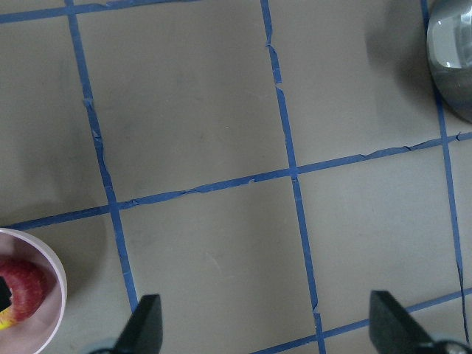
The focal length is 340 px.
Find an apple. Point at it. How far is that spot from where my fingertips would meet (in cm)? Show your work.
Where the fingertips would meet: pixel (263, 302), depth ≈ 16.0 cm
Apple: pixel (25, 279), depth ≈ 36.9 cm
Ahead = object depth - fingertip depth = 36.9 - 16.0 = 20.9 cm
Right of the fingertips ≈ -24.5 cm
Down from the fingertips ≈ 5.4 cm
Distance = sqrt(ahead^2 + right^2 + down^2) = sqrt(20.9^2 + (-24.5)^2 + 5.4^2) = 32.7 cm
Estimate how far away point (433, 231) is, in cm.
50.4
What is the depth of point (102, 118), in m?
0.409
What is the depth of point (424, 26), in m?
0.481
